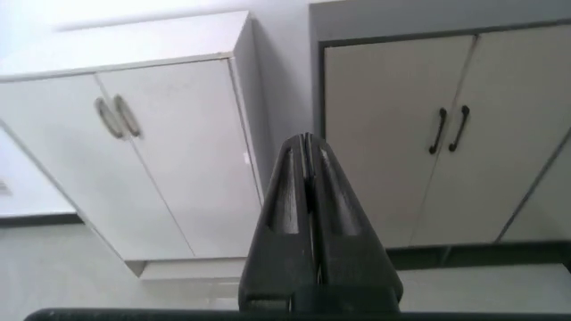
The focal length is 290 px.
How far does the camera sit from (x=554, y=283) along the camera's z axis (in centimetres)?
101.6

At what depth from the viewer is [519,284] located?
1.017 m

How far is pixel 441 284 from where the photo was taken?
1.032 m

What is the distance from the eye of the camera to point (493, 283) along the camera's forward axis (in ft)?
3.372

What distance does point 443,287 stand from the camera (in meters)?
1.028
